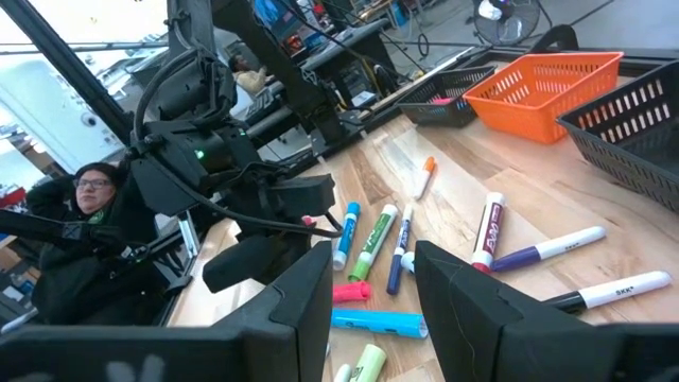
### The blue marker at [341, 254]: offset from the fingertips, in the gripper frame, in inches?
In the gripper's frame, the offset from the fingertips to the blue marker at [341, 254] is 0.4 in left, 6.2 in down and 10.3 in forward.

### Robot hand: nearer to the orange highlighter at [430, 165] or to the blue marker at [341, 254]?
The blue marker is closer.

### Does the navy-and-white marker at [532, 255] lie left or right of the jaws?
For the navy-and-white marker at [532, 255], it's right.

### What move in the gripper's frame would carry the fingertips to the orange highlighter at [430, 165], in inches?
It's 4.5 in right, 3.1 in down and 14.5 in forward.

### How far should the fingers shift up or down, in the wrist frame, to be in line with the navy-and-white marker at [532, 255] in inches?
3.5 in down in the tool frame.

